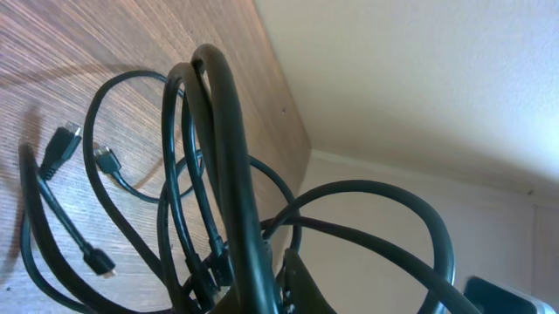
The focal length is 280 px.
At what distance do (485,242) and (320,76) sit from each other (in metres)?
0.65

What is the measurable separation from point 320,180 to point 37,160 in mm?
797

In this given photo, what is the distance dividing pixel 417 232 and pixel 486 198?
216 mm

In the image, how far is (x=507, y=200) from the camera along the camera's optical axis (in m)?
0.79

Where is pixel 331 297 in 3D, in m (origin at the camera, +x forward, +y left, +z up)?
(0.804, -0.146, -0.400)

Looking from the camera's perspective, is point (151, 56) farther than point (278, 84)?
No

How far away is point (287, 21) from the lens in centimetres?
45.5

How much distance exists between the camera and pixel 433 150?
2.343 feet

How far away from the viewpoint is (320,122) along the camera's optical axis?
76.4cm

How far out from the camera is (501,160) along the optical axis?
658mm

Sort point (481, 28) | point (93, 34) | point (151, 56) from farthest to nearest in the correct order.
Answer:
point (481, 28) > point (151, 56) > point (93, 34)

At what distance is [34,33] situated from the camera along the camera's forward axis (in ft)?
0.60

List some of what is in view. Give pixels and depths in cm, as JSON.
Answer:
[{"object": "wooden bench", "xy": [131, 44], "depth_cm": 25.1}]

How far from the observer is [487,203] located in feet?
2.62

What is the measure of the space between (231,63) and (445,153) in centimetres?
58.5

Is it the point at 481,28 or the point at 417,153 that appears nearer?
the point at 481,28

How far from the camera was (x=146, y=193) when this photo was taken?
0.31 metres

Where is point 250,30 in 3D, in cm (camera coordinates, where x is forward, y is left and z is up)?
(43.4, 4.6, 19.5)
